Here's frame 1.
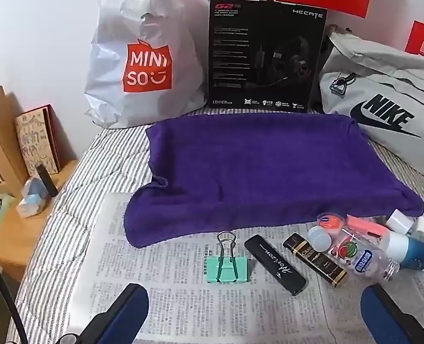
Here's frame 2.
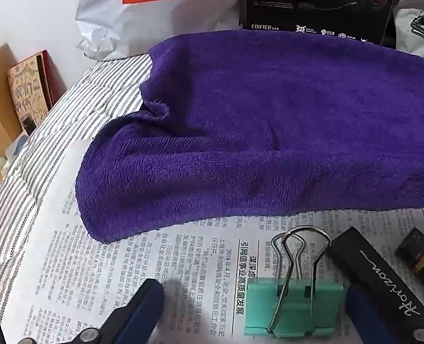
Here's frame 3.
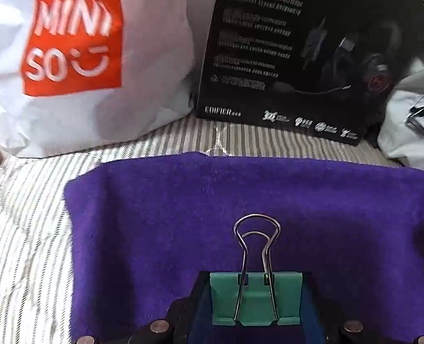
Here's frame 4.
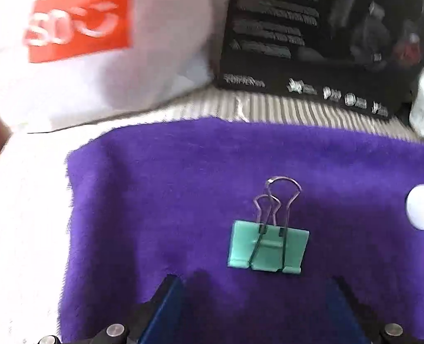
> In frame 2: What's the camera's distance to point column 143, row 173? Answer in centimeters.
about 11.8 cm
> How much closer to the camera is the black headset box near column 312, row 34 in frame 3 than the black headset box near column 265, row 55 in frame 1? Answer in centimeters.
24.0 cm
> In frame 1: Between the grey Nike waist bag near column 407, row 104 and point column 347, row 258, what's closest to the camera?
point column 347, row 258
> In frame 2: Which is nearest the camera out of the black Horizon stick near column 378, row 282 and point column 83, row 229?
the black Horizon stick near column 378, row 282
